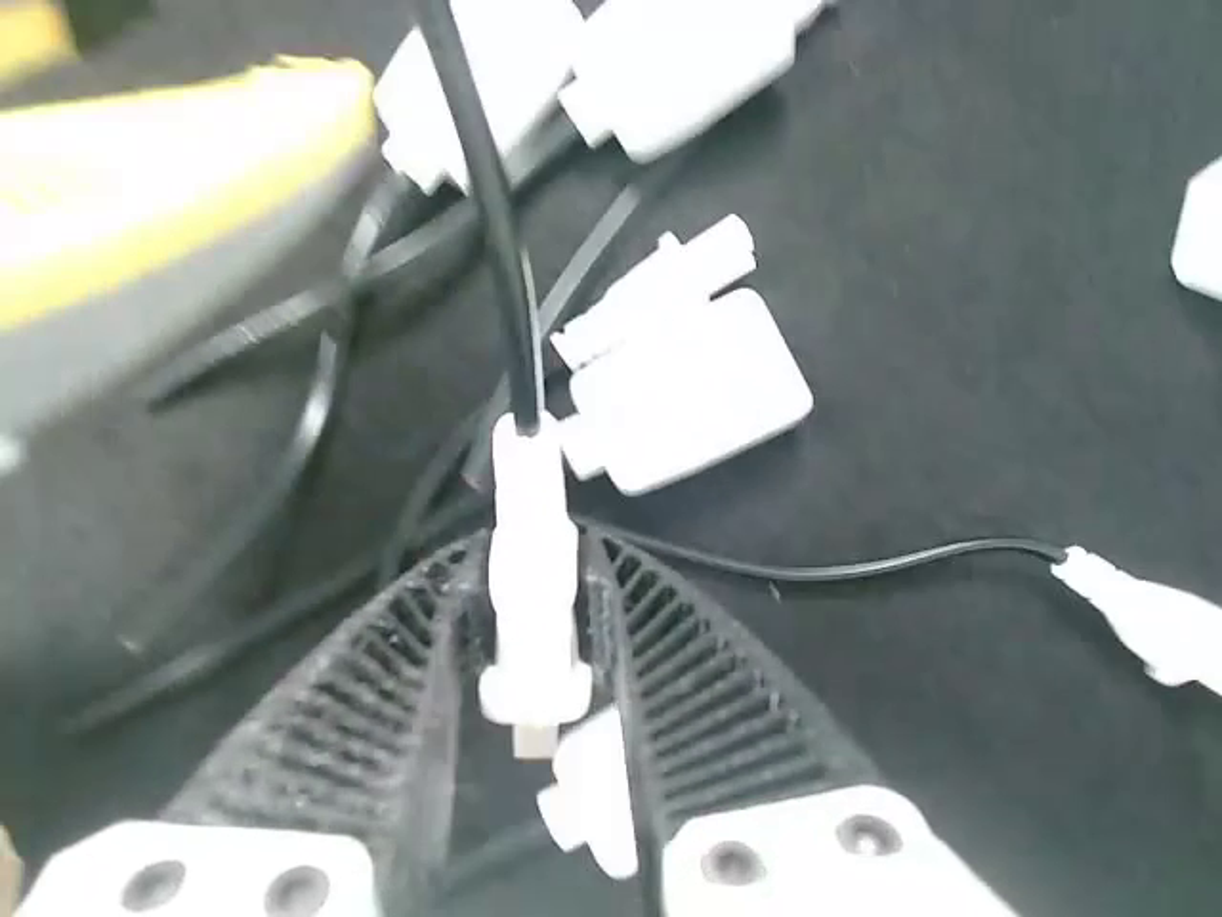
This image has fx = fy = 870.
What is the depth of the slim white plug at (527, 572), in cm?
12.9
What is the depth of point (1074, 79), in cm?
22.9
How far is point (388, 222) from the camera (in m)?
0.223
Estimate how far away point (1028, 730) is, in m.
0.202
